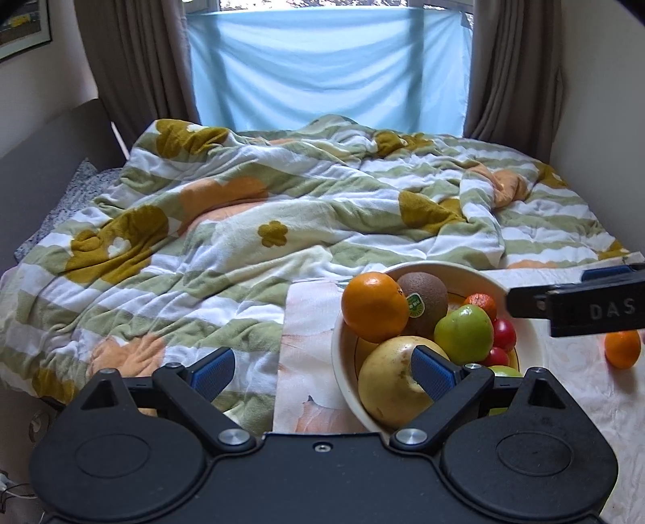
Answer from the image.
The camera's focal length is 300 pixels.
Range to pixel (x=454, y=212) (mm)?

The camera is 688 millimeters from pixel (x=454, y=212).

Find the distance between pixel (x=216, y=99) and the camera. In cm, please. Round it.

118 centimeters.

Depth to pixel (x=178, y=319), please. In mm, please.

The camera is 536 millimeters from pixel (x=178, y=319).

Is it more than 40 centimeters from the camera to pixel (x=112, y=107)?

Yes.

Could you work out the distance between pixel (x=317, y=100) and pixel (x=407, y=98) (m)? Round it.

It comes to 0.42 meters.

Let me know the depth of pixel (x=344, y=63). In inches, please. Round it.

It's 43 inches away.

